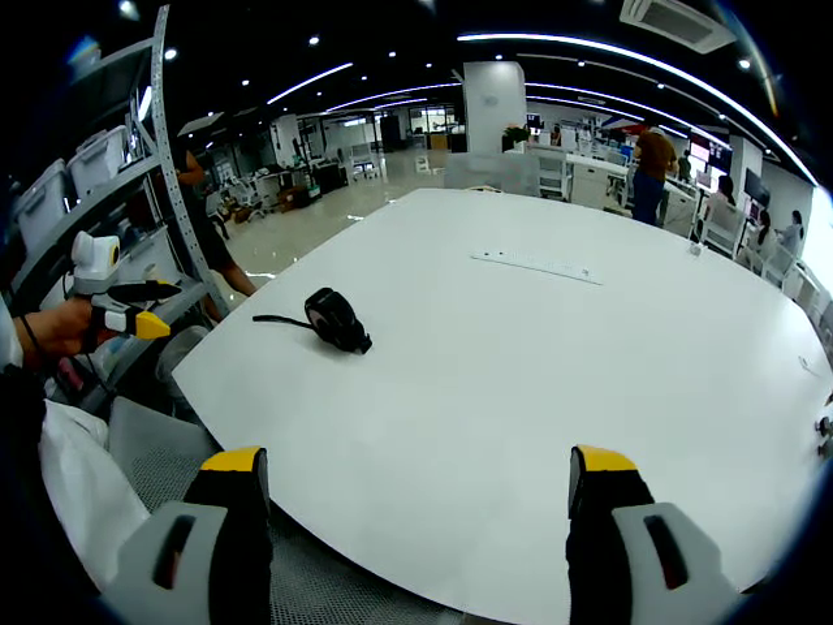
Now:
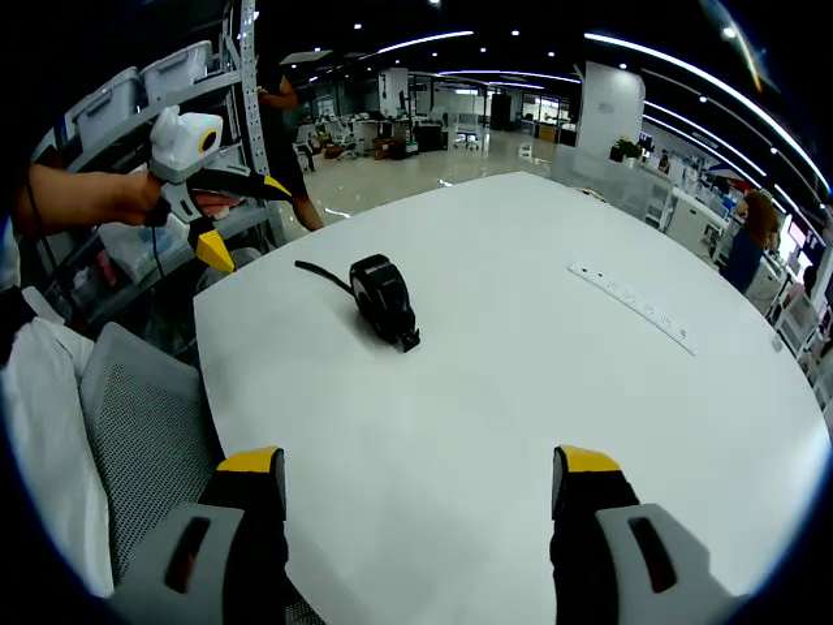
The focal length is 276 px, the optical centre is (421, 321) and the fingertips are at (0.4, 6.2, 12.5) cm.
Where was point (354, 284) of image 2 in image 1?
[311, 315]
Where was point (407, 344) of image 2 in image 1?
[363, 348]
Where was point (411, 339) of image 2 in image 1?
[365, 342]
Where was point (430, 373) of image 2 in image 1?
[390, 369]
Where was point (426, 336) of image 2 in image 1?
[376, 340]
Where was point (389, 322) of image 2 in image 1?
[345, 334]
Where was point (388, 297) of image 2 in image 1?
[340, 316]
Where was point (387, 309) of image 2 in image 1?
[342, 325]
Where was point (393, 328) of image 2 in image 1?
[350, 339]
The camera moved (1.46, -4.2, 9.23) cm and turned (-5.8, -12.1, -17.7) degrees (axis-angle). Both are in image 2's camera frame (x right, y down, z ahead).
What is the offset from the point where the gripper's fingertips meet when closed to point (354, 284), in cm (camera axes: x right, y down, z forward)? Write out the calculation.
Same point in image 1: (311, 315)
Lens distortion: too large to triangulate
Depth ≈ 32.4 cm
Right of the camera ≈ -8.1 cm
Down from the camera ≈ -4.5 cm
From the fingertips = (right, down, depth) - fingertips = (-8.1, -4.5, 32.4) - (0.4, 6.2, 12.5) = (-8.5, -10.7, 19.9) cm
Would the fingertips close on that exact spot? no
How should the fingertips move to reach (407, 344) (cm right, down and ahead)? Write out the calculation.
Same point in image 1: (363, 348)
Lens distortion: small
Corrected for the turn = (363, 348) rotated by (5.8, 12.1, 17.7) degrees = (420, 310)
Disparity in y = 310 - 344 = -34 px
Pixels from centre = 310 - 321 = -11 px
Depth = (focal length * move down - pixels from centre * move ahead) / disparity = (276 * (-4.2) - (-11) * 9.23) / (-34) = (-1159.2 - (-101.53)) / (-34) = -1057.67 / (-34) = 31.1 cm
Right of the camera = (x - centre x) * depth / focal length = (407 - 421) * 31.1 / 276 = -1.6 cm
Down from the camera = (y - centre y) * depth / focal length = (344 - 321) * 31.1 / 276 = 2.6 cm
From the fingertips = (right, down, depth) - fingertips = (-1.6, 2.6, 31.1) - (0.4, 6.2, 12.5) = (-2.0, -3.6, 18.6) cm
Would the fingertips close on that exact spot? no
